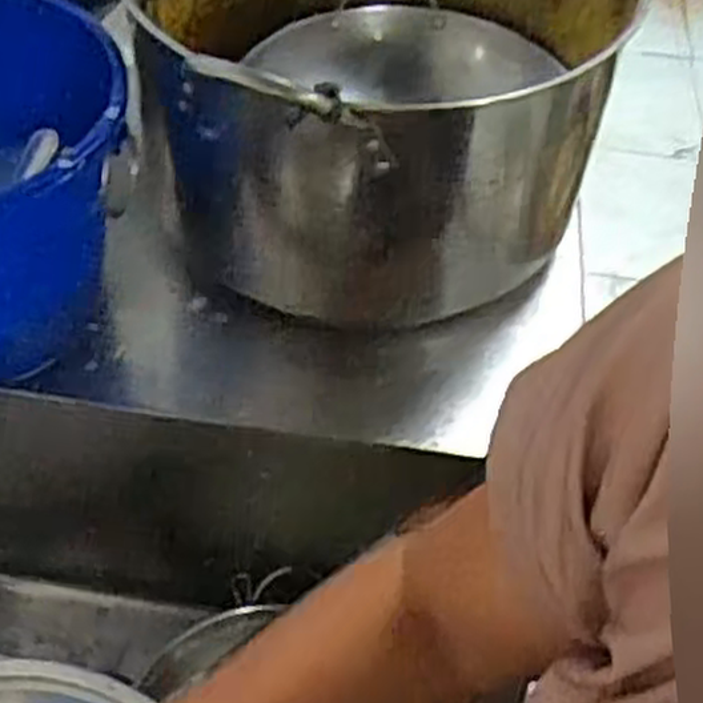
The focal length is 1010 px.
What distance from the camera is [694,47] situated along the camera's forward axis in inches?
100.11

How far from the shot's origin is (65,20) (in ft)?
2.00

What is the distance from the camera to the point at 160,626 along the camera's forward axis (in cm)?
77.5

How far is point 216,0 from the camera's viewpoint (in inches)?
29.49

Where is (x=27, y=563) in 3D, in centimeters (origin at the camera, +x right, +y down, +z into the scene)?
(-25.7, 16.8, 79.0)

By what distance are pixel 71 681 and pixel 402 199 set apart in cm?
41.1

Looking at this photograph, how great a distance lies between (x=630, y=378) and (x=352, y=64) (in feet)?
1.79

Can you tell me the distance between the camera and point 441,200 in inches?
30.34

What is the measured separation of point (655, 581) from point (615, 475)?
2.9 cm

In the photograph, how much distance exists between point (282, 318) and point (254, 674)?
27.8 cm

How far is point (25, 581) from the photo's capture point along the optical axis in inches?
31.27

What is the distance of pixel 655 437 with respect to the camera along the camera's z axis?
10.32 inches

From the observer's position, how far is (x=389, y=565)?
1.457 ft

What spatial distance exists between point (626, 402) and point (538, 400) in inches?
3.21

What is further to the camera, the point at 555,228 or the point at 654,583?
the point at 555,228

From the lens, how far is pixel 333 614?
0.44 meters

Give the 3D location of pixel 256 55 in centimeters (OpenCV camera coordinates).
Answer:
(-7.2, -22.2, 75.5)

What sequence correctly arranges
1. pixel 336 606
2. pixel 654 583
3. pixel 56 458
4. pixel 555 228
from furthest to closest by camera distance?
pixel 555 228 → pixel 56 458 → pixel 336 606 → pixel 654 583

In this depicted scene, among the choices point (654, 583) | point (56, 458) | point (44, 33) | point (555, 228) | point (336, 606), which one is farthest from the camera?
point (555, 228)

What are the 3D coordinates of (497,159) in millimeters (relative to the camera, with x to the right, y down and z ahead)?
(107, -142, 747)

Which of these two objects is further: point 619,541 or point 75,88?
point 75,88

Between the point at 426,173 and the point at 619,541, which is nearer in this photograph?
the point at 619,541

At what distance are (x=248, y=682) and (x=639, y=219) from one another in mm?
1747
